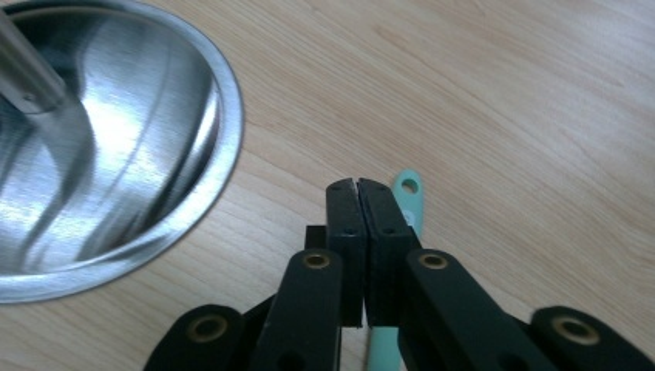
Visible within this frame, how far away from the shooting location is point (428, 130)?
0.550ft

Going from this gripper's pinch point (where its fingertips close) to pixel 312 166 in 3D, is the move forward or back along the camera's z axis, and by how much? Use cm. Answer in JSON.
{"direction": "forward", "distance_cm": 3.9}

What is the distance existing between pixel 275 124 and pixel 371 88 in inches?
2.12

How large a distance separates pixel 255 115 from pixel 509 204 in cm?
12.6

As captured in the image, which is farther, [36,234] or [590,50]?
[590,50]

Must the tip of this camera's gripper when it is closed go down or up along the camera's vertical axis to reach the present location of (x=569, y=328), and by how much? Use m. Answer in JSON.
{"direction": "down", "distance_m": 0.017}

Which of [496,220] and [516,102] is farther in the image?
[516,102]

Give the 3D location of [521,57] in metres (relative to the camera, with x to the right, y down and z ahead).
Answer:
(0.116, -0.076, 0.198)

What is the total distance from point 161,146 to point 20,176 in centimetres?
5.2

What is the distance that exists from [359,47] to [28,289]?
178 mm

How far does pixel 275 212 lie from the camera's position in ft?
0.460

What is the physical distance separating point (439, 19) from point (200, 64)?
0.464 ft

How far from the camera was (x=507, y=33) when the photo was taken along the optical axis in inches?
8.08

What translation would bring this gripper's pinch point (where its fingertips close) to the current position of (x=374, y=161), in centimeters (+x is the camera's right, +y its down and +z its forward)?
(1.3, -1.8, 4.4)

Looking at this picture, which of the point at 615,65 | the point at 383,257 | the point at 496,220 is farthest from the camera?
the point at 615,65

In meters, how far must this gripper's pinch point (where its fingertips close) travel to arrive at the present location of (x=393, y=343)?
0.054

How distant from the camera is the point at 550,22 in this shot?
8.47 inches

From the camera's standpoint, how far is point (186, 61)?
0.160 m

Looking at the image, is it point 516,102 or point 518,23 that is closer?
point 516,102

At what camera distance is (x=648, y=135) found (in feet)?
0.613

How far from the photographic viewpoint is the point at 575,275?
147 mm

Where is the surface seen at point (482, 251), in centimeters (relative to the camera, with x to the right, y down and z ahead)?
(6.8, 2.9, 14.6)

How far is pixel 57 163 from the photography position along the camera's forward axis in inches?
5.27

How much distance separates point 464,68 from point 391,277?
0.154 meters

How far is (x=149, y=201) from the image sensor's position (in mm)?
133

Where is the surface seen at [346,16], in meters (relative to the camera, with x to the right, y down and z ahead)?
(0.011, -0.097, 0.192)

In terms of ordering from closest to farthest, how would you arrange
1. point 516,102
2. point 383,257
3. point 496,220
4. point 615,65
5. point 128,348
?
point 383,257
point 128,348
point 496,220
point 516,102
point 615,65
